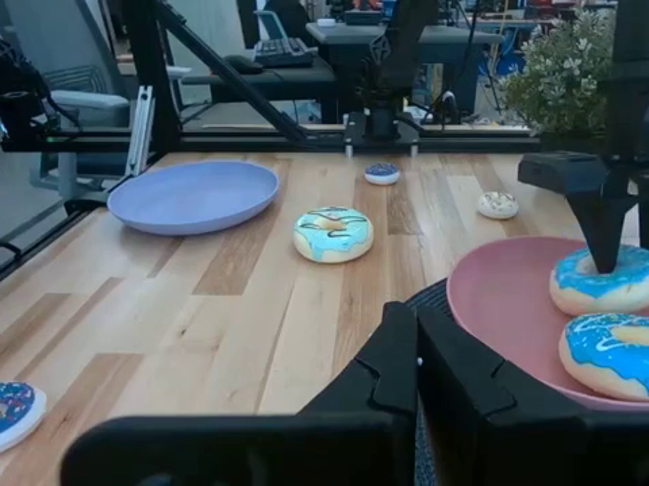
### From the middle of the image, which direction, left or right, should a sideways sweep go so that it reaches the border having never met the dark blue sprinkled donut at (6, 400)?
Right.

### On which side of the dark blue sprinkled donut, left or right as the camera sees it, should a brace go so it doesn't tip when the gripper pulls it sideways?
Right.

